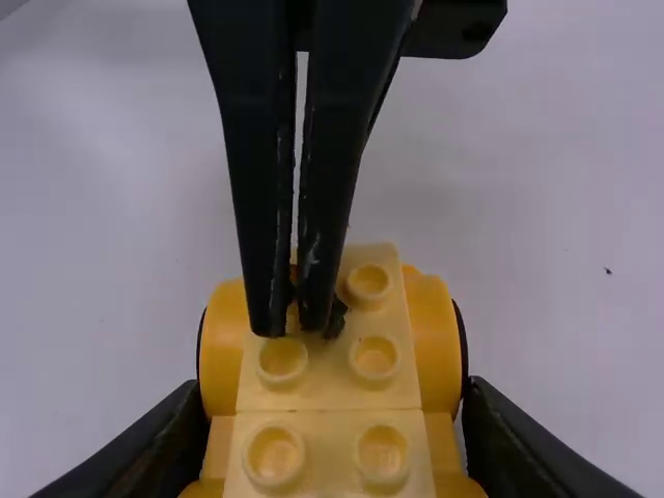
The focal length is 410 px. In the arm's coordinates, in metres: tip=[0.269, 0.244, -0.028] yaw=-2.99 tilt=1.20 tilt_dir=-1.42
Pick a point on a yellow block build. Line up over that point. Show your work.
Yellow block build: at (329, 400)
Going straight down, the gripper lands at: (336, 403)
Offset right in the image ≈ -0.001 m
Offset up in the image ≈ -0.011 m
Image right, in the arm's axes = (cos(yaw), sin(yaw)) = (cos(-2.99), sin(-2.99)) = (-0.989, -0.151)
Image up, in the arm's axes = (-sin(yaw), cos(yaw)) = (0.151, -0.989)
Move = offset right × image right + offset up × image up = -0.001 × (-0.989, -0.151) + (-0.011) × (0.151, -0.989) = (-0.001, 0.011) m
New position = tip + move = (0.269, 0.244) + (-0.001, 0.011) = (0.268, 0.255) m
Length of the move = √((-0.001)² + 0.011²) = 0.011 m
Lined up already (within 0.02 m)? 0.011 < 0.02, so yes
